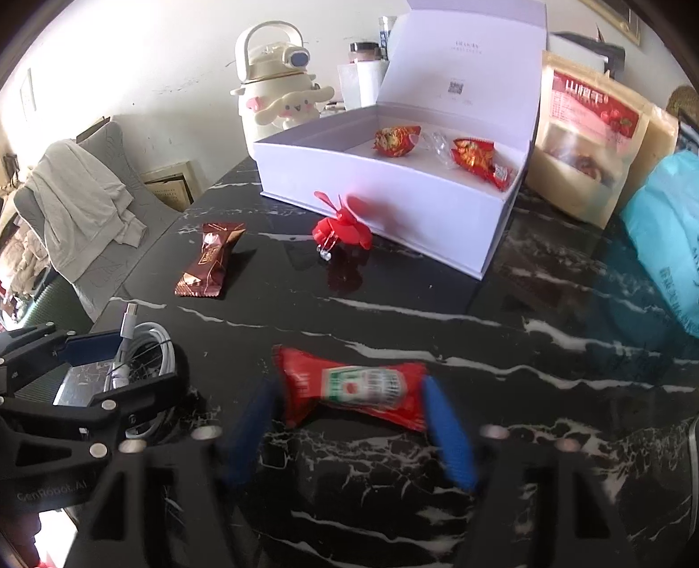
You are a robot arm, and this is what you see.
[request] Check which of pixel 205,112 and pixel 308,299 is farther from the camera.
[reply] pixel 205,112
[request] Where along the depth axis is pixel 390,528, counting from the camera (m)? No need to be exact. Leave out the unit.
[reply] 0.08
[request] Does pixel 415,206 lie farther from the camera than pixel 543,426? Reply YES or NO.
[reply] YES.
